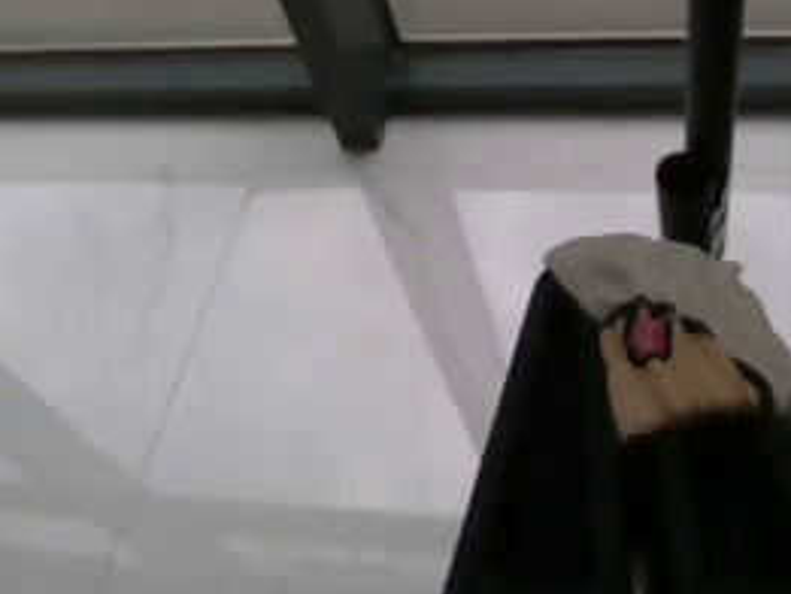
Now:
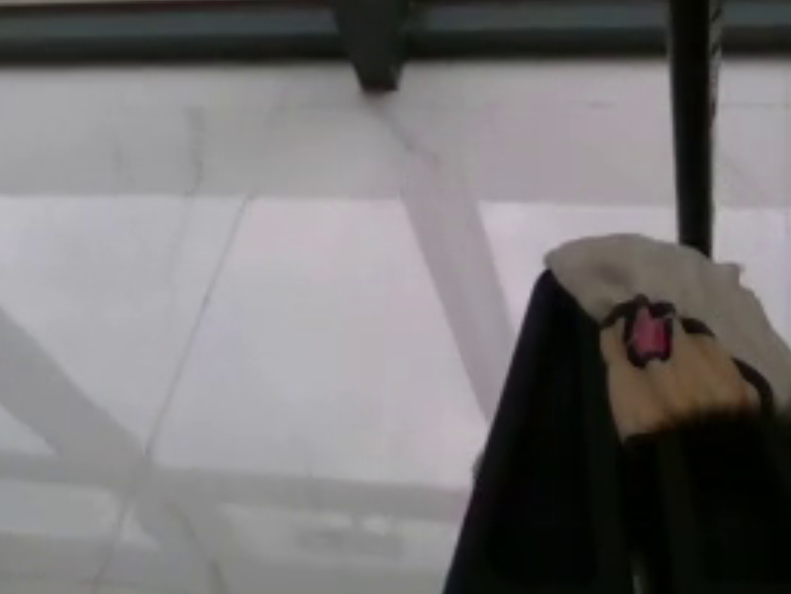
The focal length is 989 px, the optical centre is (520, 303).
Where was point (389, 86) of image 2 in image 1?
[371, 145]
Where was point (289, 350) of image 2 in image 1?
[262, 440]
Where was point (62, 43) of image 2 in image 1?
[29, 92]
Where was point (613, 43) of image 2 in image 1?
[610, 102]
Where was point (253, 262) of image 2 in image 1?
[225, 339]
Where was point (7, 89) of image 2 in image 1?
out of view
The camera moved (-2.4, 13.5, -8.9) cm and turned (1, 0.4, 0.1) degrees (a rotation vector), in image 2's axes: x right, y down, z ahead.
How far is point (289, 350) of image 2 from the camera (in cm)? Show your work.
In image 1: (262, 440)
Lens distortion: small
With the camera's turn undone = (262, 440) rotated by (-1, -0.4, -0.1) degrees = (254, 458)
Parallax in y = 458 − 350 = 108 px
Pixels from centre = 458 − 303 = 155 px
Depth = (focal length × move down − pixels from centre × move ahead) ÷ parallax = (989 × 13.5 − 155 × (-8.9)) ÷ 108 = (13351.5 − (-1379.5)) ÷ 108 = 14731 ÷ 108 = 136.4 cm
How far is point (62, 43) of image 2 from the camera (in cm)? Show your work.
In image 1: (29, 92)
Lens distortion: small
With the camera's turn undone = (29, 92) rotated by (-1, -0.4, -0.1) degrees = (22, 110)
Parallax in y = 110 − 43 = 67 px
Pixels from centre = 110 − 303 = -193 px
Depth = (focal length × move down − pixels from centre × move ahead) ÷ parallax = (989 × 13.5 − (-193) × (-8.9)) ÷ 67 = (13351.5 − 1717.7) ÷ 67 = 11633.8 ÷ 67 = 173.6 cm
